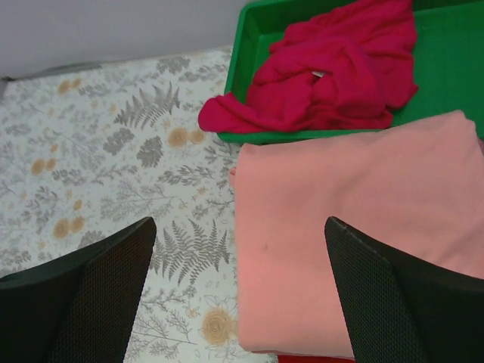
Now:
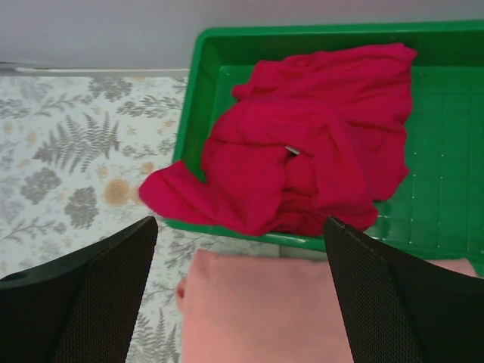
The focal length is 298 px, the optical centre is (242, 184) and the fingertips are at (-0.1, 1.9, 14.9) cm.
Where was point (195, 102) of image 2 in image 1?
[240, 56]
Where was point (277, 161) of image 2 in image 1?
[306, 81]
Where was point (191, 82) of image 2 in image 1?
[236, 43]
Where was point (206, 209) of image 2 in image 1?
[251, 117]
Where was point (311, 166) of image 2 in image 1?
[333, 80]
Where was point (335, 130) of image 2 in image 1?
[350, 50]
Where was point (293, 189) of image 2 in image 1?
[319, 101]
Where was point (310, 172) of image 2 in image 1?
[332, 86]
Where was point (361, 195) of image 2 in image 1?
[373, 93]
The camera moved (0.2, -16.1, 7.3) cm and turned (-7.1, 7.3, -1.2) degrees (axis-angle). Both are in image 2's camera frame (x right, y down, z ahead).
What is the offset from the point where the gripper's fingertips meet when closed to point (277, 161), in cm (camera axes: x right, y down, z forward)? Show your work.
Same point in image 1: (306, 81)
Lens distortion: small
Corrected for the turn = (306, 81) rotated by (7.1, -7.3, 1.2) degrees = (272, 41)
Disparity in y = 41 - 161 = -120 px
Pixels from centre = 41 - 184 = -143 px
Depth = (focal length × move down - pixels from centre × move ahead) / disparity = (298 × (-16.1) - (-143) × 7.3) / (-120) = (-4797.8 - (-1043.9)) / (-120) = -3753.9 / (-120) = 31.3 cm
Right of the camera = (x - centre x) × depth / focal length = (277 - 242) × 31.3 / 298 = 3.7 cm
Down from the camera = (y - centre y) × depth / focal length = (161 - 184) × 31.3 / 298 = -2.4 cm
From the fingertips = (right, down, depth) - fingertips = (3.7, -2.4, 31.3) - (-0.1, 1.9, 14.9) = (3.8, -4.3, 16.4) cm
If I closed now, would that point be between the fingertips? no
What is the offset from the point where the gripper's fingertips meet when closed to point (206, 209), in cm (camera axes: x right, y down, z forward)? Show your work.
Same point in image 1: (251, 117)
Lens distortion: small
Corrected for the turn = (251, 117) rotated by (7.1, -7.3, 1.2) degrees = (214, 76)
Disparity in y = 76 - 209 = -133 px
Pixels from centre = 76 - 184 = -108 px
Depth = (focal length × move down - pixels from centre × move ahead) / disparity = (298 × (-16.1) - (-108) × 7.3) / (-133) = (-4797.8 - (-788.4)) / (-133) = -4009.4 / (-133) = 30.1 cm
Right of the camera = (x - centre x) × depth / focal length = (206 - 242) × 30.1 / 298 = -3.6 cm
Down from the camera = (y - centre y) × depth / focal length = (209 - 184) × 30.1 / 298 = 2.5 cm
From the fingertips = (right, down, depth) - fingertips = (-3.6, 2.5, 30.1) - (-0.1, 1.9, 14.9) = (-3.5, 0.6, 15.2) cm
If I closed now, would that point be between the fingertips? no
